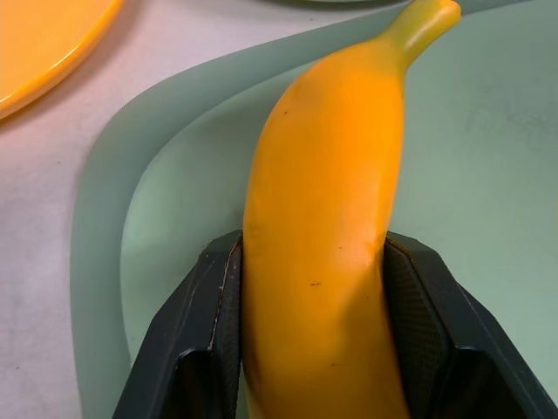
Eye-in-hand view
Find the difference in distance from the camera, the point at (x=28, y=258) versus the point at (x=391, y=182).
0.029m

Tell me how far into the scene the banana at (x=327, y=236) sits, measured from the camera.
0.077m

Estimate the camera's range to the point at (x=235, y=17).
0.162m

Would the point at (x=377, y=400) be farther from the viewpoint than the point at (x=411, y=58)? Yes or no?
no

In this picture, how far from the camera is the point at (x=22, y=367)?
0.101m

Could you work out the distance between the point at (x=28, y=258) and the banana at (x=327, y=236)?
0.104m

Depth of the point at (x=21, y=236) from the viewer?
0.118m

